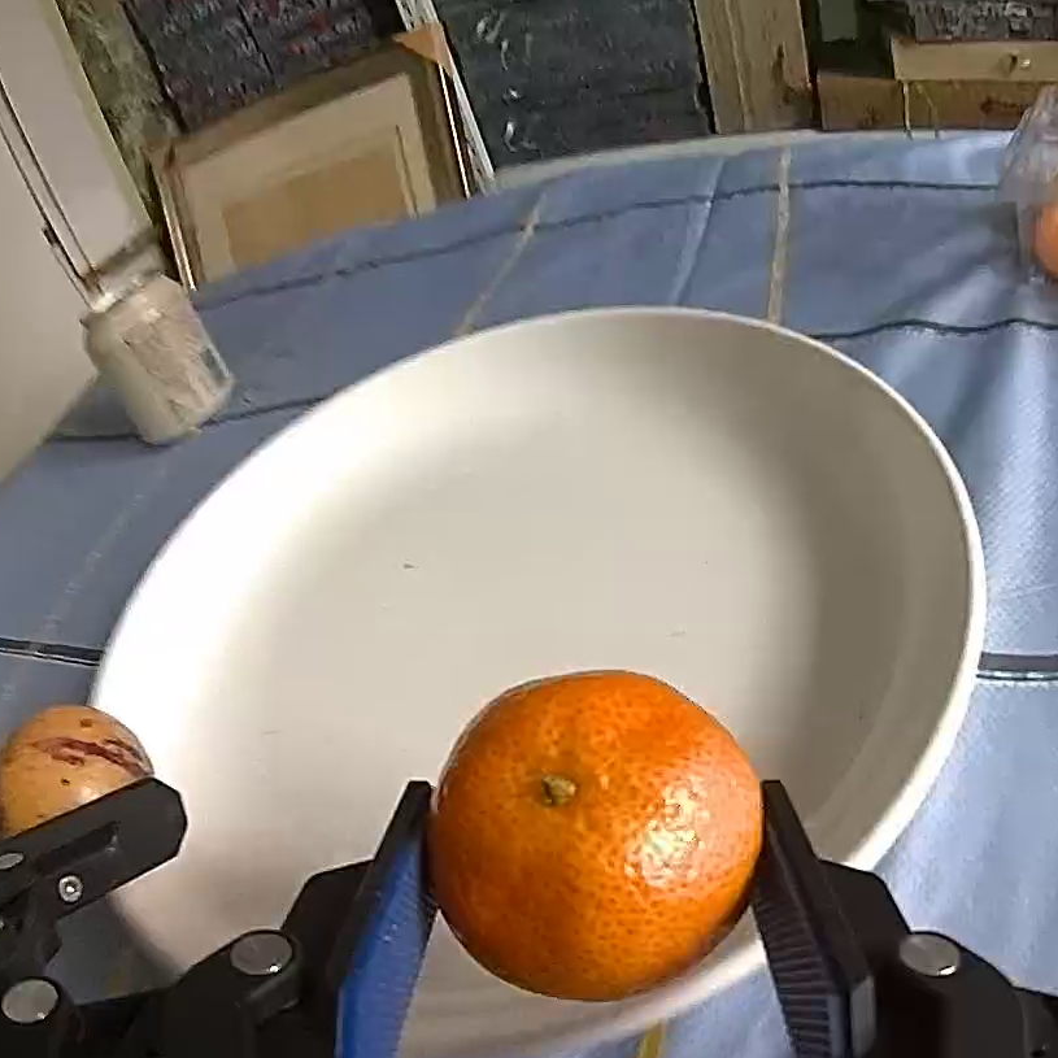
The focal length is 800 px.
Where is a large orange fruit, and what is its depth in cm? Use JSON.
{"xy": [600, 814], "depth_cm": 9.6}
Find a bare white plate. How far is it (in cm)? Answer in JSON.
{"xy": [708, 504], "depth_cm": 24.1}
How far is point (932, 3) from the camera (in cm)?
80.0
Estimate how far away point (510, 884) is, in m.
0.095
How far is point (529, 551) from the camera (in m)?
0.249
